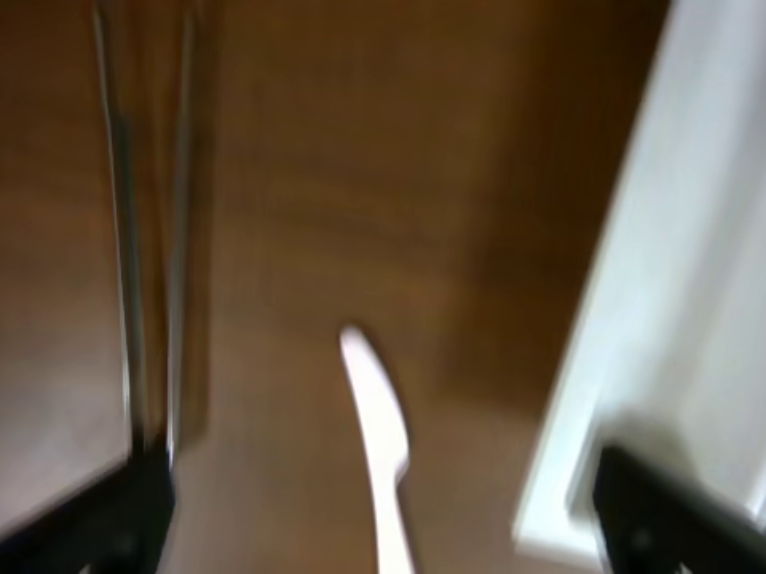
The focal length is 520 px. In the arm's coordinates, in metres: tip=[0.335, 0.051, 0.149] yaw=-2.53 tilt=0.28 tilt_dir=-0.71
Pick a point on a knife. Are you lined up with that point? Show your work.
Knife: pixel (380, 420)
Where the gripper would land: (410, 298)
Error right in the image ~ -0.014 m
Error up in the image ~ -0.063 m
Image right, in the arm's axes = (cos(yaw), sin(yaw)) = (cos(-2.53), sin(-2.53)) = (-0.819, -0.574)
Image up, in the arm's axes = (-sin(yaw), cos(yaw)) = (0.574, -0.819)
Move = error right * image right + error up * image up = -0.014 * (-0.819, -0.574) + (-0.063) * (0.574, -0.819) = (-0.025, 0.060) m
Goal = tip + move = (0.335, 0.051) + (-0.025, 0.060) = (0.310, 0.111) m
Distance to move = sqrt((-0.025)**2 + 0.060**2) = 0.065 m
Lined up (within 0.02 m)? 0.065 >= 0.02, so no
